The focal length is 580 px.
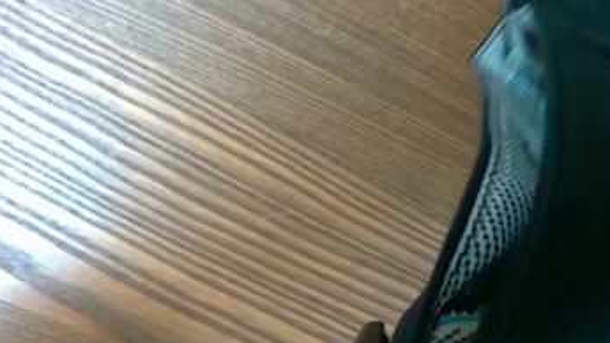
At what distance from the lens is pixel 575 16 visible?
25.8 cm

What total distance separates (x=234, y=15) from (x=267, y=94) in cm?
4.1

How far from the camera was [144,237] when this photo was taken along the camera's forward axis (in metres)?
0.317

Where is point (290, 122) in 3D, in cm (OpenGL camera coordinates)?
(-0.6, 2.5, -29.6)

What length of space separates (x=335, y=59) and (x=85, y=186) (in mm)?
140

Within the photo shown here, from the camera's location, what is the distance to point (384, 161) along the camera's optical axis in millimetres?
300

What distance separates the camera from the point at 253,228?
0.314 metres

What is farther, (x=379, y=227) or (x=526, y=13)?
(x=379, y=227)

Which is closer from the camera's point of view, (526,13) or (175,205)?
(526,13)

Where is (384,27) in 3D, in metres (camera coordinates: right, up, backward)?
(0.040, 0.072, -0.280)

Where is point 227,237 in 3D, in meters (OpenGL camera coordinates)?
(-0.039, -0.035, -0.316)

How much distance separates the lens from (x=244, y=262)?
320 millimetres

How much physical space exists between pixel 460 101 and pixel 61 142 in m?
0.199

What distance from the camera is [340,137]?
29.7cm

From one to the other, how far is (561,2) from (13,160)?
27.9 centimetres

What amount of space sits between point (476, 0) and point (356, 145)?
0.314 feet

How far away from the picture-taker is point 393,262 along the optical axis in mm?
316

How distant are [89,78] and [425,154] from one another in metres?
0.169

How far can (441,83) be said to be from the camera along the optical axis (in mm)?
287

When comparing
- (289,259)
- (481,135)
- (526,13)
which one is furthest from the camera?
(289,259)

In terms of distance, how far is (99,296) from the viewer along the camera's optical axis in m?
0.328

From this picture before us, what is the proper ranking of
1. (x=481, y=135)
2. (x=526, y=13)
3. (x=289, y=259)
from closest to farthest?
1. (x=526, y=13)
2. (x=481, y=135)
3. (x=289, y=259)

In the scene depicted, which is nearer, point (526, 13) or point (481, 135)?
point (526, 13)
